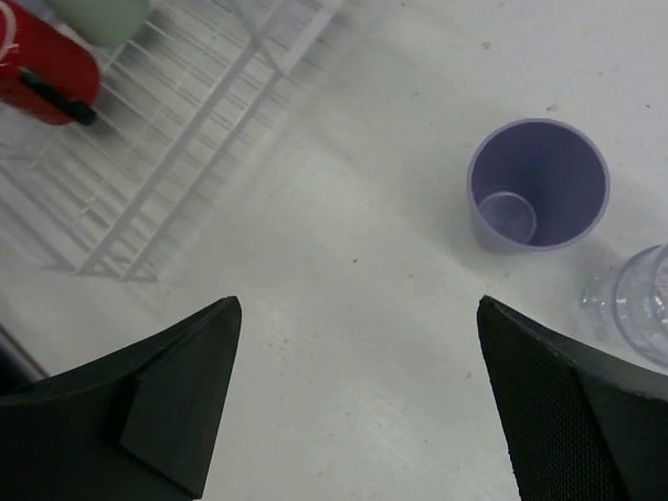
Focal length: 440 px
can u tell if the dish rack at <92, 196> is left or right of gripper Left.
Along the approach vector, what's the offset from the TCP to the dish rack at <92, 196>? 25.5 centimetres.
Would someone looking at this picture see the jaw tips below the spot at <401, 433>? No.
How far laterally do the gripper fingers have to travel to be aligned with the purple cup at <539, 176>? Right by 14.3 centimetres.
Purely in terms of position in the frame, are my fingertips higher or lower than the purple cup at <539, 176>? Lower.
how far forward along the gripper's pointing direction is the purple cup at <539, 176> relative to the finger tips 17.8 centimetres.
